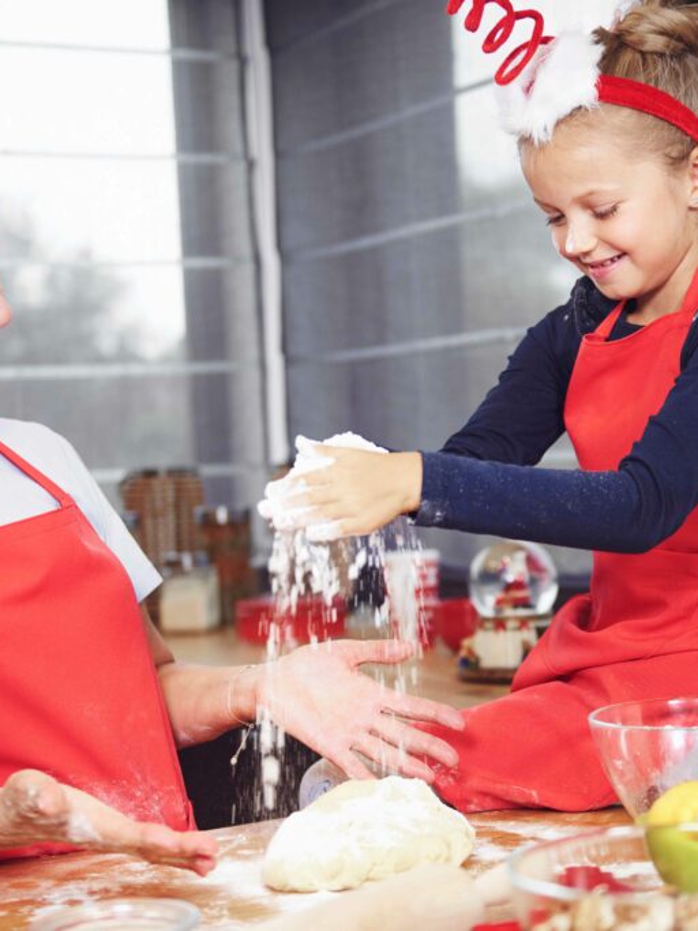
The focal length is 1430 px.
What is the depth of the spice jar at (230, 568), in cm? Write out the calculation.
Edge pixels: (217, 506), (227, 623)
Physical size ≈ 29.8 cm
Size in the image = √((227 - 217)² + (623 - 506)²) = 117 px
Depth = focal length × physical size / size in the image = 1430 × 29.8 / 117 = 364.2 cm
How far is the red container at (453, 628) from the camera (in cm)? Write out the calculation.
Edge pixels: (455, 597), (455, 652)
Physical size ≈ 11.3 cm
Size in the image = 652 - 597 = 55 px
Depth = focal length × physical size / size in the image = 1430 × 11.3 / 55 = 293.8 cm
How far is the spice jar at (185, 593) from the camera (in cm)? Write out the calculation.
Edge pixels: (189, 553), (189, 634)
Physical size ≈ 19.9 cm
Size in the image = 634 - 553 = 81 px
Depth = focal length × physical size / size in the image = 1430 × 19.9 / 81 = 351.3 cm
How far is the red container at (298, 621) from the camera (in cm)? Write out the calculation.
Edge pixels: (235, 620), (346, 620)
Physical size ≈ 24.1 cm
Size in the image = 346 - 235 = 111 px
Depth = focal length × physical size / size in the image = 1430 × 24.1 / 111 = 310.5 cm
